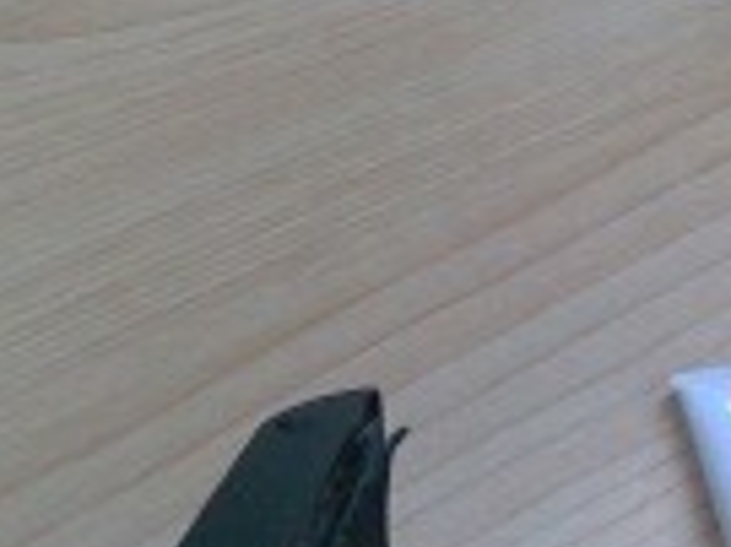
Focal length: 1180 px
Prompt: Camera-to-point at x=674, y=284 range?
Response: It's roughly 9.1 in from the lens.

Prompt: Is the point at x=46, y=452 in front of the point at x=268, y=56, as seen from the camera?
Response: Yes

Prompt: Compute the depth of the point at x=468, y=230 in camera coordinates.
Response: The depth is 9.6 in.

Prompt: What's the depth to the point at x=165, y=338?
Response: About 9.4 in.

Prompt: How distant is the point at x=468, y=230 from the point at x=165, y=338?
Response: Somewhere around 2.5 in.

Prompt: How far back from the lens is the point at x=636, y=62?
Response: Somewhere near 10.2 in.

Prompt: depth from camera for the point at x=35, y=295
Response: Its depth is about 9.7 in.

